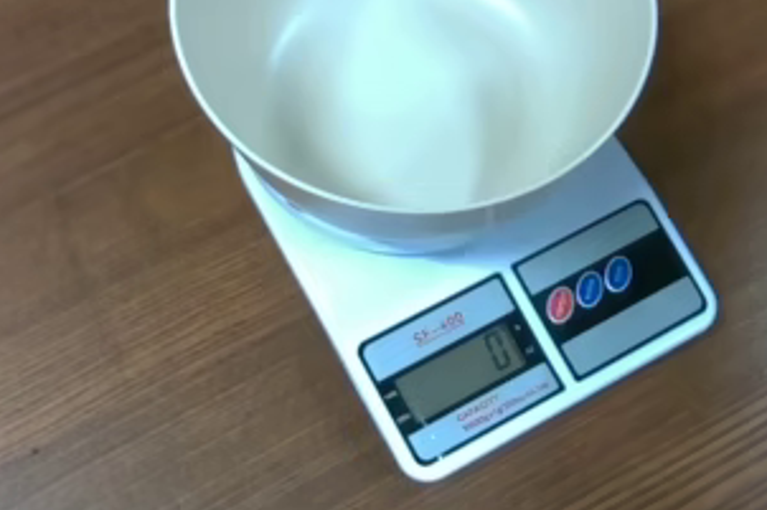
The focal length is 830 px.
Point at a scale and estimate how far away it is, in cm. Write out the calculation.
Pixel: (488, 333)
Endpoints: (325, 328), (632, 164)
Span in pixels = sqrt((632 - 325)**2 + (328 - 164)**2) = 348 px
Real span ~ 14.9 cm
Depth = focal length * real span / span in pixels = 830 * 14.9 / 348 = 35.5 cm
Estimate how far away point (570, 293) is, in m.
0.341
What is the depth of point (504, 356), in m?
0.333
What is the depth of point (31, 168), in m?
0.367
